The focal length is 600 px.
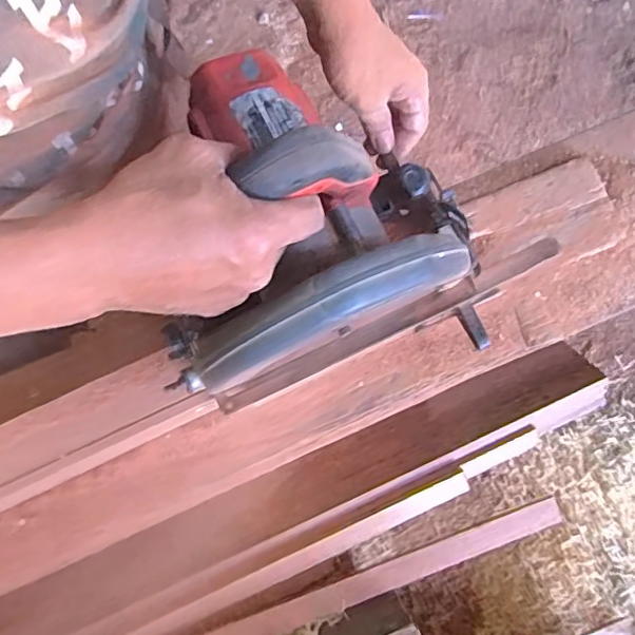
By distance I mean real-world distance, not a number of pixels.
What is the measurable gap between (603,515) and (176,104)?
0.995 m

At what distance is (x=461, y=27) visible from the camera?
1.470m

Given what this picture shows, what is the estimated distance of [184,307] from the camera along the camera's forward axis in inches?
13.96

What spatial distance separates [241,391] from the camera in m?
0.496

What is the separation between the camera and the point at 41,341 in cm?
66.1

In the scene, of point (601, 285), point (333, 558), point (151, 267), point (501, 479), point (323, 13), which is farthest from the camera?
point (501, 479)

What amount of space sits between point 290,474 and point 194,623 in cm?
22.8

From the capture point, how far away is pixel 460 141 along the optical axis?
1397mm

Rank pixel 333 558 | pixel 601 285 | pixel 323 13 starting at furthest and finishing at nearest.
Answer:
1. pixel 333 558
2. pixel 601 285
3. pixel 323 13

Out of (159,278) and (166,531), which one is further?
(166,531)

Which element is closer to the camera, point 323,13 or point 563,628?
point 323,13

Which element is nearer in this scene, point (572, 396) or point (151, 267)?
point (151, 267)

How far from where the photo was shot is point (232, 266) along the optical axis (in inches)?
12.68

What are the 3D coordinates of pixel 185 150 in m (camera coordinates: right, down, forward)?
(-0.071, -0.090, 0.325)

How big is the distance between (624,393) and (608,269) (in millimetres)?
721

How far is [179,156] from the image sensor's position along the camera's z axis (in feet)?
1.060

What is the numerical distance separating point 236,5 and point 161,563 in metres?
1.247

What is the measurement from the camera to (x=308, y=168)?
1.066 feet

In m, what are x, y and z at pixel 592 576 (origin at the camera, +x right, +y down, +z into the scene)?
(0.439, 0.414, 0.964)

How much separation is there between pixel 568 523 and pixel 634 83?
1.063m

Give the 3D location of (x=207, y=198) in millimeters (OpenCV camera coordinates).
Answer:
(-57, -62, 313)

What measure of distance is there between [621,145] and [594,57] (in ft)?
3.075

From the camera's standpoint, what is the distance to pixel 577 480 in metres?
1.108
